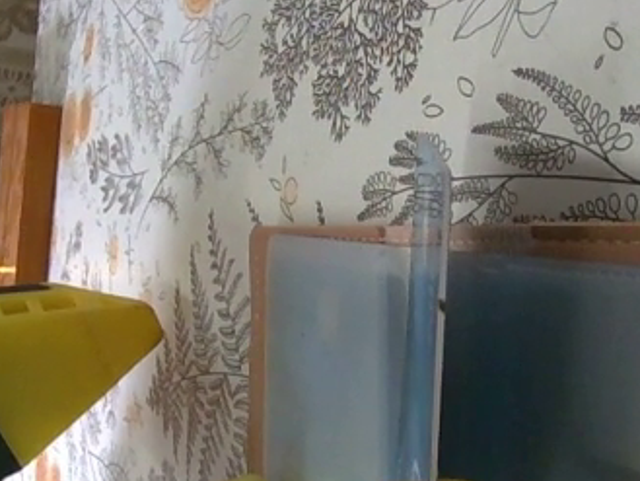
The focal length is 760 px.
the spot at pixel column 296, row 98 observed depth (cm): 20.1
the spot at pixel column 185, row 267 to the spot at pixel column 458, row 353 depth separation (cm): 13.9
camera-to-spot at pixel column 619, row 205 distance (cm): 10.6
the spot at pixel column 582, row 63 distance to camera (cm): 11.3
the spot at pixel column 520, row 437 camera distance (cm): 11.4
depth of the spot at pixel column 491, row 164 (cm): 13.1
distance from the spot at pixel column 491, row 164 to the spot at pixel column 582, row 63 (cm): 2.5
